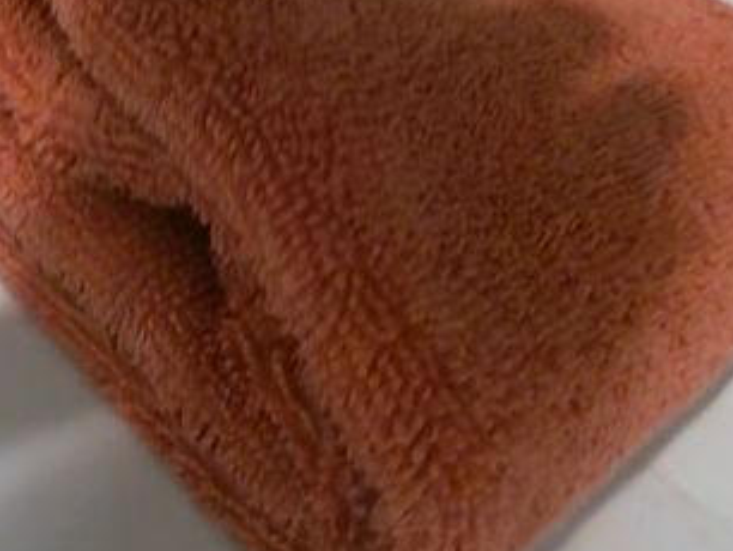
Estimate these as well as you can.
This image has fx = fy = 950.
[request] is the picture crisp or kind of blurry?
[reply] it's kind of blurry, with soft, smeared-looking detail.
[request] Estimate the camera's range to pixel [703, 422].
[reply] 7.5 inches.
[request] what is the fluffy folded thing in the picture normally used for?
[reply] it's a towel, normally used for drying or wiping things.
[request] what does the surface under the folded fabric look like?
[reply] a smooth whitish-grey surface
